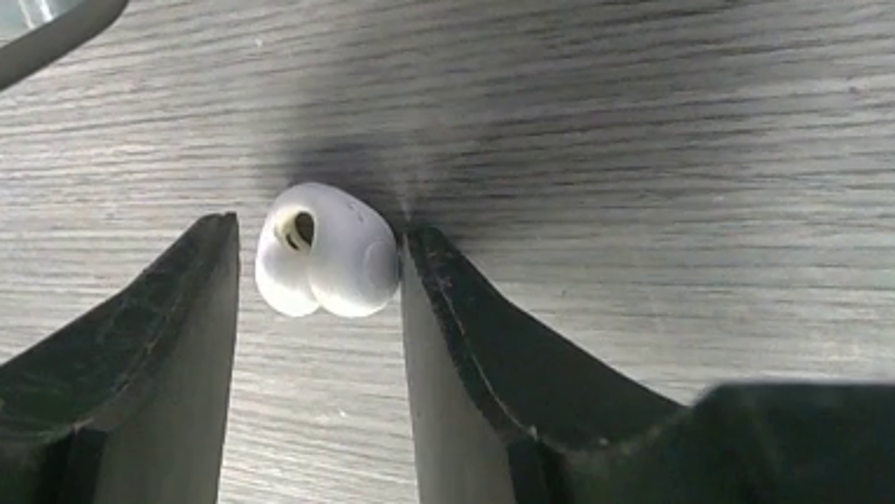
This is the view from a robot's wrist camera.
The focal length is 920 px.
Straight-line range from the fingertips to the white earbud at 326,254: 0.5 cm.
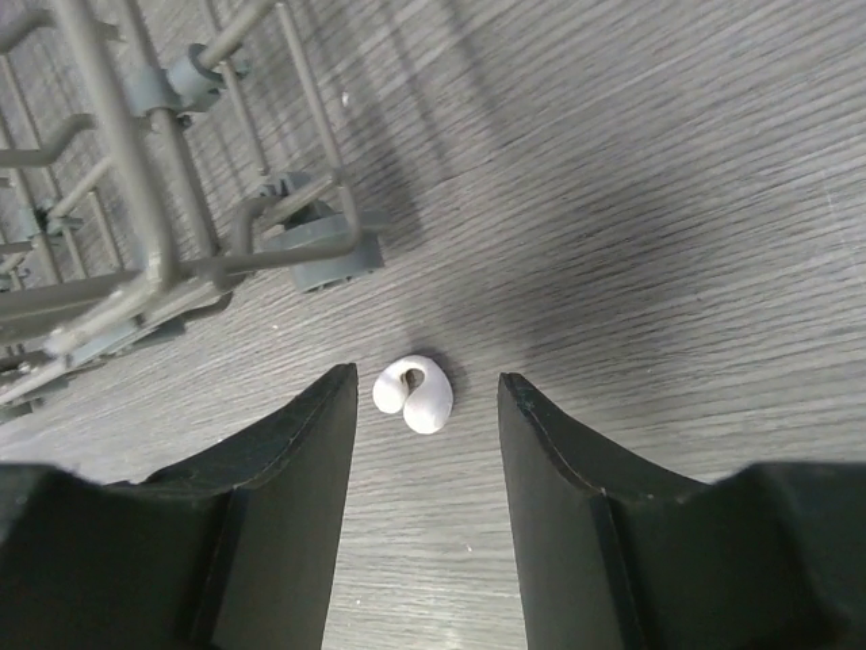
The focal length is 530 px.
Straight-line range from the fingertips to the white earbud at 425,409: 1.7 cm.
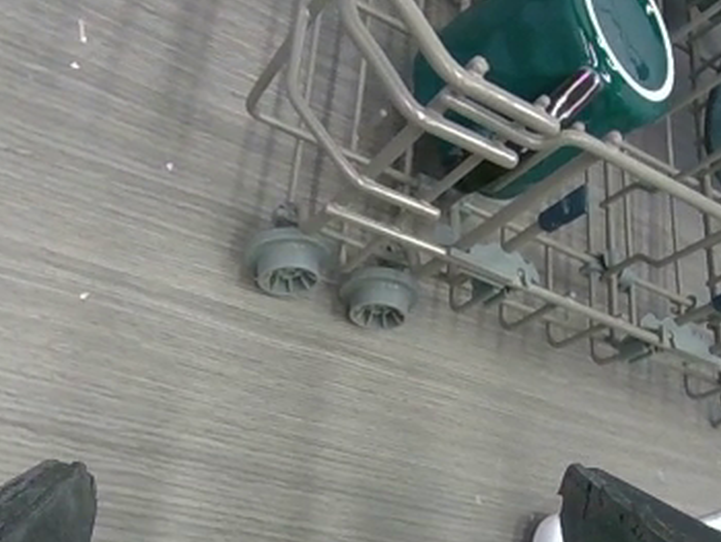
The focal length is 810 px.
Straight-line range from the fingertips to the dark green mug at 573,31: 24.5 cm.
